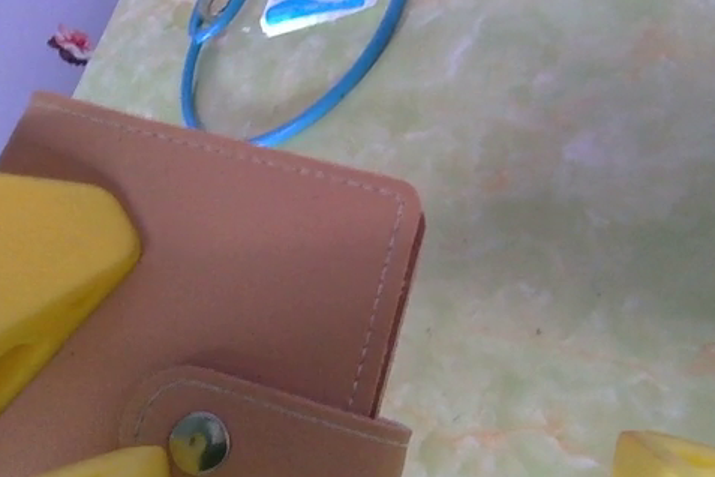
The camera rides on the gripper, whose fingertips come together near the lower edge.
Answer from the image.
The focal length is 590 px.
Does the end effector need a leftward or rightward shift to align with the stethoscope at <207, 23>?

left

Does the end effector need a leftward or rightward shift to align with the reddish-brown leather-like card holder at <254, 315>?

left

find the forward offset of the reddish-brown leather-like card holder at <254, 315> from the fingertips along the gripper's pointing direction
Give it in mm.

16 millimeters

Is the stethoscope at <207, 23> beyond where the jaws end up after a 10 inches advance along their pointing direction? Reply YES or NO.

YES

